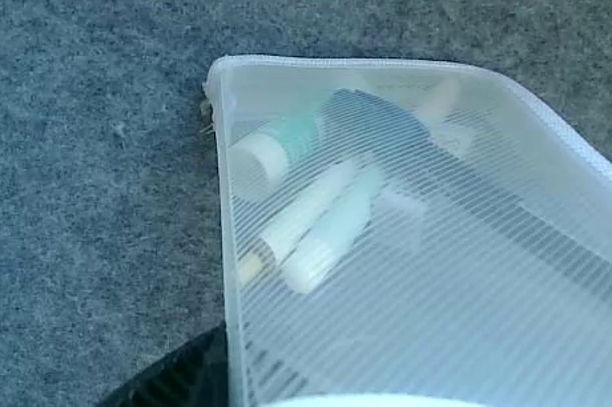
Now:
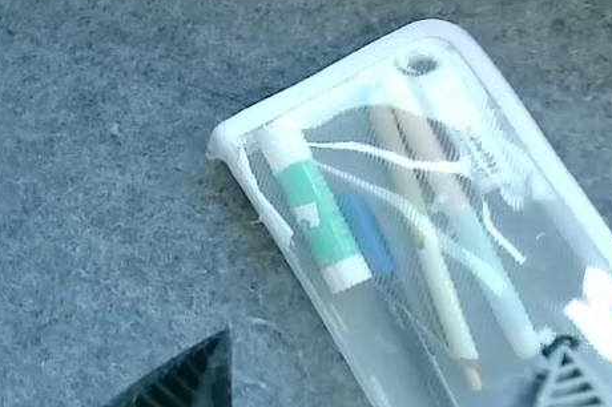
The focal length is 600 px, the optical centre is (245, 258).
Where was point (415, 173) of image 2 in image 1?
moved
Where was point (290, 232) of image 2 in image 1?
moved
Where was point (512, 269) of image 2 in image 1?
moved
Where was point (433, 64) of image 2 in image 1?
moved
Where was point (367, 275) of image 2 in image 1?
moved
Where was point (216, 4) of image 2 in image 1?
[262, 17]
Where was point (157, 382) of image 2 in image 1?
on the gripper
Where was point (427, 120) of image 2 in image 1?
moved
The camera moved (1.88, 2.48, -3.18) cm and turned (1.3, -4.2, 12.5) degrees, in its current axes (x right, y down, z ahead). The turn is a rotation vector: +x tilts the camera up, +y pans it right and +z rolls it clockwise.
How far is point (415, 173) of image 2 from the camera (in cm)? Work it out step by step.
Same point in image 1: it moved, so can't triangulate
Depth ≈ 28.0 cm
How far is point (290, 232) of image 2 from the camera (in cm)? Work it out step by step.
Same point in image 1: it moved, so can't triangulate
Depth ≈ 28.2 cm
